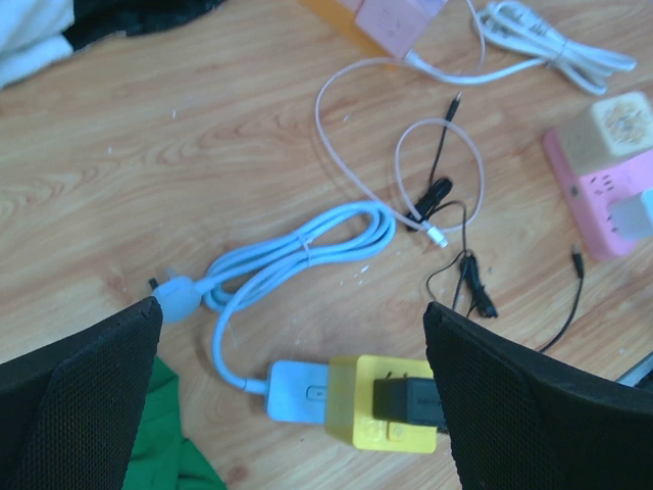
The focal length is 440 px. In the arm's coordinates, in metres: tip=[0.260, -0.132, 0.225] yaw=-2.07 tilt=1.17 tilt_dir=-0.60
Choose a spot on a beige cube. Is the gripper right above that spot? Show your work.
Beige cube: pixel (615, 130)
Going straight down, the gripper lands at: (230, 347)
Offset right in the picture ≈ 0.330 m
Offset up in the picture ≈ 0.198 m
Picture right, in the arm's axes = (cos(yaw), sin(yaw)) = (cos(-2.07), sin(-2.07)) = (-0.479, -0.878)
Picture up, in the arm's axes = (-sin(yaw), cos(yaw)) = (0.878, -0.479)
Move = offset right * picture right + offset up * picture up = 0.330 * (-0.479, -0.878) + 0.198 * (0.878, -0.479) = (0.016, -0.385) m
Goal = tip + move = (0.260, -0.132) + (0.016, -0.385) = (0.276, -0.517) m
Length of the move = sqrt(0.016^2 + (-0.385)^2) = 0.385 m
Lined up (within 0.02 m)? 0.385 >= 0.02, so no
